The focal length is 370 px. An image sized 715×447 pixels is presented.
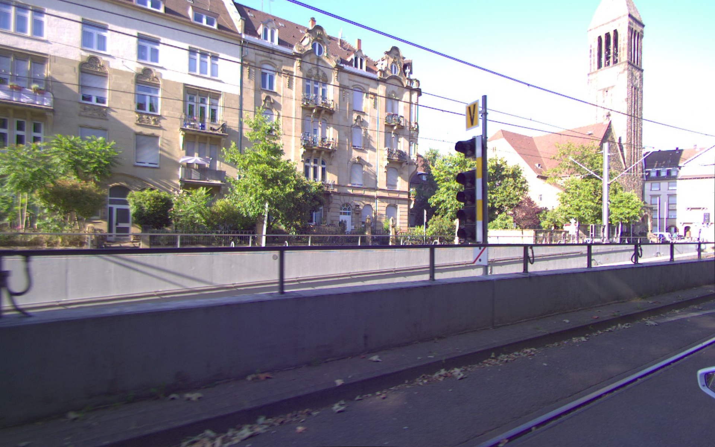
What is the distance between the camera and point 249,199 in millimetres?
19700

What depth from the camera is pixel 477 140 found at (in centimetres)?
540

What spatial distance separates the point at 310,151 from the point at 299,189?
37.2ft

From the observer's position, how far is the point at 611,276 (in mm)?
6964

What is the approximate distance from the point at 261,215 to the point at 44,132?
14.1m

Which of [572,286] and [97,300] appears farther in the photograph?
[97,300]

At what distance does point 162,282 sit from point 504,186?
47.9 metres

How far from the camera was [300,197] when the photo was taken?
26.1 m

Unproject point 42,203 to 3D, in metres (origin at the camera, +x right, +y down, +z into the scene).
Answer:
(-16.32, -1.10, 18.82)

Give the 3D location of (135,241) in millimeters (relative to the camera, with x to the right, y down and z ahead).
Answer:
(-15686, 1058, 25569)

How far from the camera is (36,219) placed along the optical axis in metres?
21.6

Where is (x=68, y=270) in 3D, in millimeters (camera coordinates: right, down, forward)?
(-6992, 1030, 8783)

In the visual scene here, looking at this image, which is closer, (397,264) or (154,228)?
(397,264)

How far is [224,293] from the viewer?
10.8 metres

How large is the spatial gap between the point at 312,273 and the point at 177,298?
4.14 m

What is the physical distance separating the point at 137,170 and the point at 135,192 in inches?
138

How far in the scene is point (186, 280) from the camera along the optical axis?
1016cm

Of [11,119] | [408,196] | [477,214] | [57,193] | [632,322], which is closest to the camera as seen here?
[477,214]

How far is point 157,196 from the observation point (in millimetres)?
23286

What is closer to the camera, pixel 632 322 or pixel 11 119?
pixel 632 322

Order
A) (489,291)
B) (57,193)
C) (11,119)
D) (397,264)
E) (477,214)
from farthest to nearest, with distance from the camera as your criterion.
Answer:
1. (11,119)
2. (57,193)
3. (397,264)
4. (477,214)
5. (489,291)

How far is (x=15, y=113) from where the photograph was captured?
22.3 m

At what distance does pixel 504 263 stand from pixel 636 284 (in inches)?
410
